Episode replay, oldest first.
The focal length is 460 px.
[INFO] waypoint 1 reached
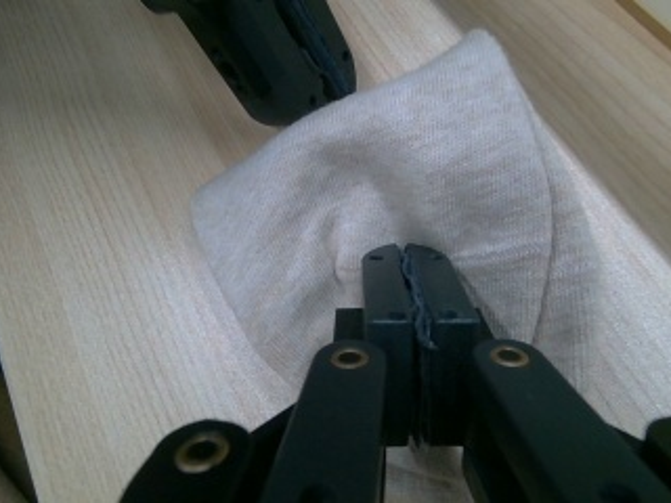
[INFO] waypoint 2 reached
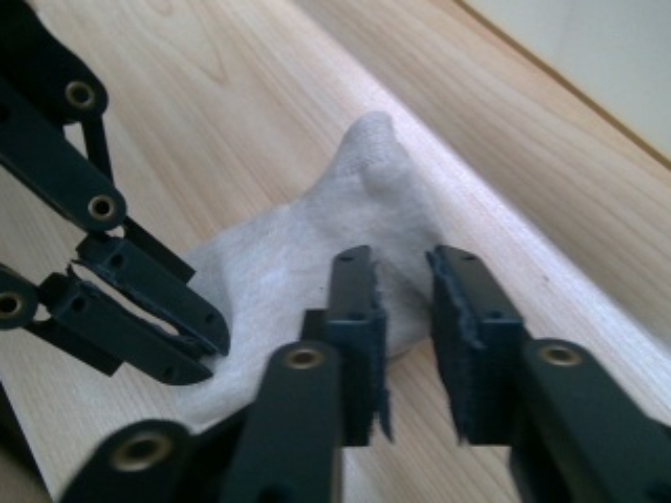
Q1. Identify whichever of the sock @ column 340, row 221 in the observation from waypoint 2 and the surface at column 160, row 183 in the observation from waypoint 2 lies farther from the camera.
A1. The surface at column 160, row 183 in the observation from waypoint 2

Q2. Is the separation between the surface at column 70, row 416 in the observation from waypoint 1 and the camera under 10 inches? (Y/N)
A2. Y

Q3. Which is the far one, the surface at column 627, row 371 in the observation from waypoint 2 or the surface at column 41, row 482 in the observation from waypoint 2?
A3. The surface at column 41, row 482 in the observation from waypoint 2

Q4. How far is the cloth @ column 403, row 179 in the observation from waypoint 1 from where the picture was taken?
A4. Approximately 3.5 inches

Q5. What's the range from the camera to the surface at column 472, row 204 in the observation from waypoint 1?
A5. Approximately 3.4 inches

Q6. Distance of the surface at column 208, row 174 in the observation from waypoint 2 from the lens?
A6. Approximately 6.7 inches

